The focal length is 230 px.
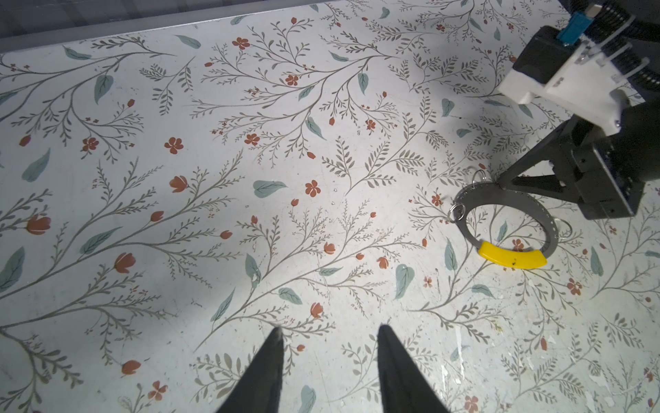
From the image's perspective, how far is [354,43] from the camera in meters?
0.317

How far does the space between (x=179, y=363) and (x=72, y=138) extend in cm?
21.4

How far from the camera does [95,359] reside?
0.171 meters

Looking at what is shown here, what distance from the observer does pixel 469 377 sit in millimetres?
214

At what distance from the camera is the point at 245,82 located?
266mm

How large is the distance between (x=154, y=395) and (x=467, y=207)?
0.334 metres

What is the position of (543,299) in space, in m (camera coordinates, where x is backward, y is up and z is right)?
(-0.252, -0.094, 0.233)

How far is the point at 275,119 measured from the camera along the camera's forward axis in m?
0.259

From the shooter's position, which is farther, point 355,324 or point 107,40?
point 107,40

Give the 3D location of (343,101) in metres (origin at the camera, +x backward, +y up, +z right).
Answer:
(-0.284, 0.120, 0.016)

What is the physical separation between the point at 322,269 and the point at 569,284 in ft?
0.937

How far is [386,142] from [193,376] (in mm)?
278

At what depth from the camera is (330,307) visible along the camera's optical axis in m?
0.211

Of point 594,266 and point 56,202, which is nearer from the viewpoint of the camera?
point 56,202

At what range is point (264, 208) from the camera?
0.227m

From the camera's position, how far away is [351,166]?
259mm

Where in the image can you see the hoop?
(478, 193)

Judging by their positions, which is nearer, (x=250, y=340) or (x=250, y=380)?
(x=250, y=380)
